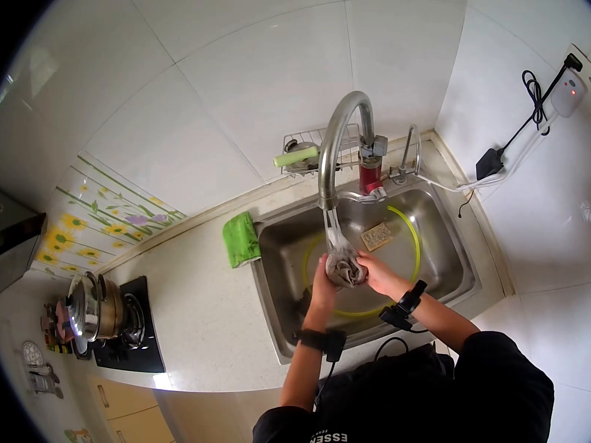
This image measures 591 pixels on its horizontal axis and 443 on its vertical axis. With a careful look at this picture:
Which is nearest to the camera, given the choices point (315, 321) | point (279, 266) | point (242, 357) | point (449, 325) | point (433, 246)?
point (449, 325)

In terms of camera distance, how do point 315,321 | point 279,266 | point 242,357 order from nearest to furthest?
point 315,321 → point 242,357 → point 279,266

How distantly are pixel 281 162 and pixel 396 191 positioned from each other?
14.18 inches

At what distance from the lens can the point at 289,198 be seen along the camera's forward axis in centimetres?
71.3

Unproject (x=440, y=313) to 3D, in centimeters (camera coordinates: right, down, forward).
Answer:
(26.0, 17.0, 32.9)

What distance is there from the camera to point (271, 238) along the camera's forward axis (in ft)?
2.550

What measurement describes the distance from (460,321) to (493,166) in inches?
12.82

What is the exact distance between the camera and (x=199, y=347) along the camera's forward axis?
610 millimetres

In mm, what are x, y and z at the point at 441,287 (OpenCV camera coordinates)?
(488, 225, 630)

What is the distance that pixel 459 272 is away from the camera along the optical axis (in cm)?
53.9

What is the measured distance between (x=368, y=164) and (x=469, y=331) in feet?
1.335

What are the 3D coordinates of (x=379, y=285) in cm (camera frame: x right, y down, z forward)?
(16.8, 13.1, 42.7)

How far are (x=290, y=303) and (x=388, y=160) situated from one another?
0.588m

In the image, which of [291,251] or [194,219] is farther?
[291,251]

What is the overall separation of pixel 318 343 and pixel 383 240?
46.7 cm

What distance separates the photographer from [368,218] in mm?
778

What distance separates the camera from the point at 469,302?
1.506ft

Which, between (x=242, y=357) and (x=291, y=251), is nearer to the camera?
(x=242, y=357)

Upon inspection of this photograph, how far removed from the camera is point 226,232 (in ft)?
2.290

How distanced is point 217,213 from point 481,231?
2.727ft

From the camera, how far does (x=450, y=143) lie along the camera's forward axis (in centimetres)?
53.9

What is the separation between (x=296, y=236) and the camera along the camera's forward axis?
0.821 meters

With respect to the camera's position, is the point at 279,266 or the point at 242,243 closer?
the point at 242,243
